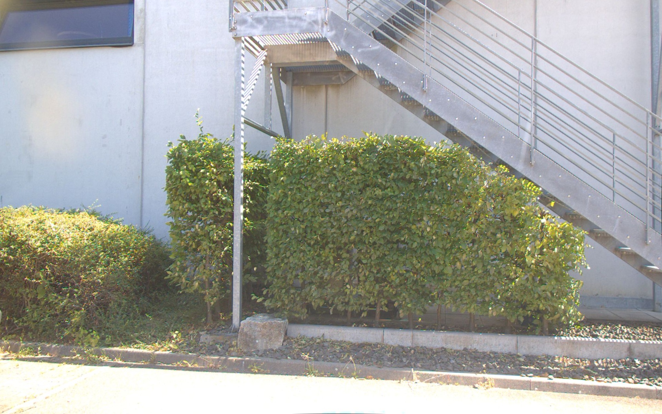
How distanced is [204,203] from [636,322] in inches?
195

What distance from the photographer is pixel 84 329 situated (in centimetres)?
573

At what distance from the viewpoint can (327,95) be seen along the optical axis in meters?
8.05

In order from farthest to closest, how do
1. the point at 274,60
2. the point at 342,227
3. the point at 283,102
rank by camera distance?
the point at 283,102, the point at 274,60, the point at 342,227

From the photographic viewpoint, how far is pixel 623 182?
6.25 m

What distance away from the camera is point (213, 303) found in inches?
239

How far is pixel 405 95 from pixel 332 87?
1933 mm

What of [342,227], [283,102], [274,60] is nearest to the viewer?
[342,227]

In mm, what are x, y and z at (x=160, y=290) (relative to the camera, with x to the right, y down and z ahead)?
(-2264, 1063, 7143)

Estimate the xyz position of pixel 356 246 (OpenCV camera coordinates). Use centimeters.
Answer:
(20, 41, 559)

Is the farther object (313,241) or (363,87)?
(363,87)

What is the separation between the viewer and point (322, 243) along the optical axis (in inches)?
225

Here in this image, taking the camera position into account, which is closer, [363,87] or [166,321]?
[166,321]

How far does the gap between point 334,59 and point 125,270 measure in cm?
336

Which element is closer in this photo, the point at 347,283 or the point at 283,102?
the point at 347,283

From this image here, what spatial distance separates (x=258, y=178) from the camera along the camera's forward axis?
6593 millimetres

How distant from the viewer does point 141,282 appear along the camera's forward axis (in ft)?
22.9

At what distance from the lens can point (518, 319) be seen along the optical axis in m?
6.36

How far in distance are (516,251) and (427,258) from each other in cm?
84

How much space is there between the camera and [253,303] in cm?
694

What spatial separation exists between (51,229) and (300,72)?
3.81 meters

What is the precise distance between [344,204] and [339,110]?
2.73 m

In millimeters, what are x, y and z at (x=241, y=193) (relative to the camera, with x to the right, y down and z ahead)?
(-1008, -107, 5918)
